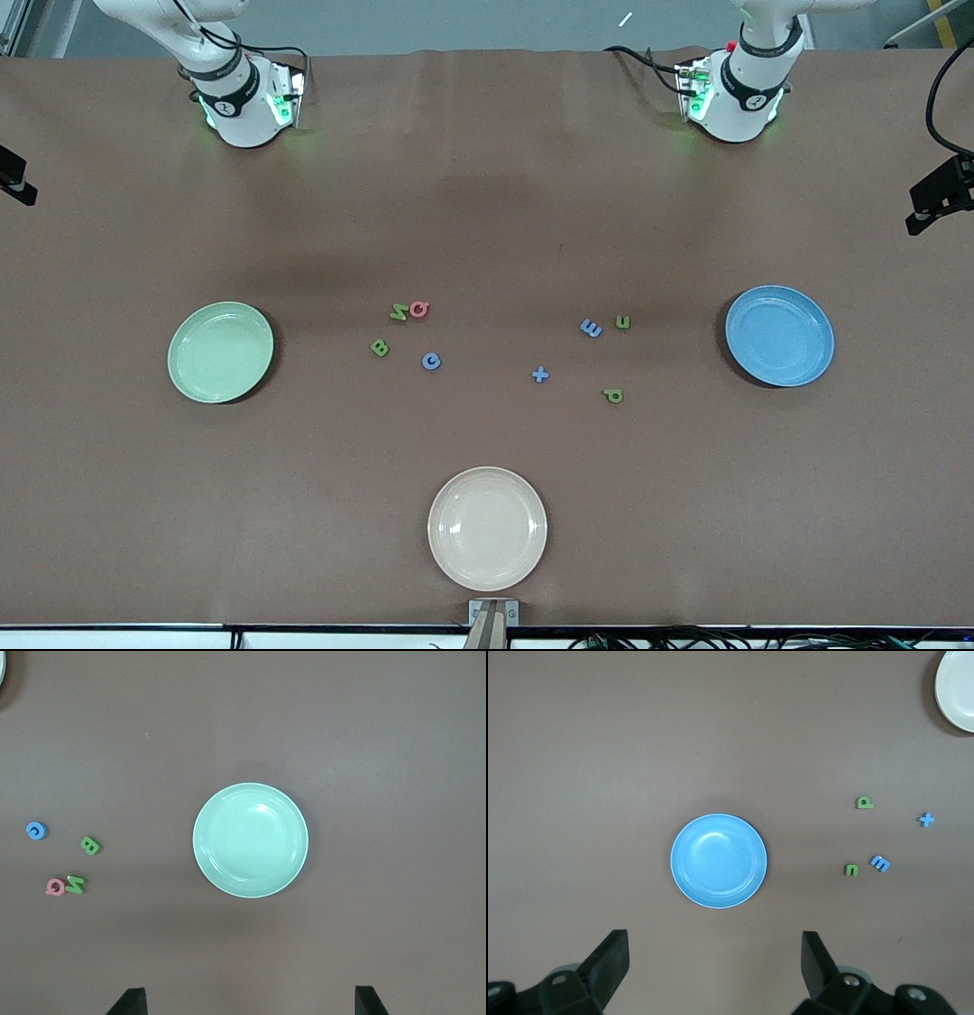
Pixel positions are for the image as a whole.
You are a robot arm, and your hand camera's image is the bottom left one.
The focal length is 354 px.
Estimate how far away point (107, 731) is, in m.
0.607
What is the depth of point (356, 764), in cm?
60.3
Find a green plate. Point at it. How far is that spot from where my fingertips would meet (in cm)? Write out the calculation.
Where the fingertips would meet: at (251, 992), depth ~ 16.4 cm
Green plate: at (251, 840), depth ~ 62.6 cm
Forward = object depth - fingertip depth = 62.6 - 16.4 = 46.2 cm
Right of the fingertips ~ -2.9 cm
Down from the fingertips ~ -10.3 cm
Distance = sqrt(forward**2 + right**2 + down**2) = sqrt(46.2**2 + (-2.9)**2 + (-10.3)**2) = 47.4 cm
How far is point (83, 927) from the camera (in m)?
0.662
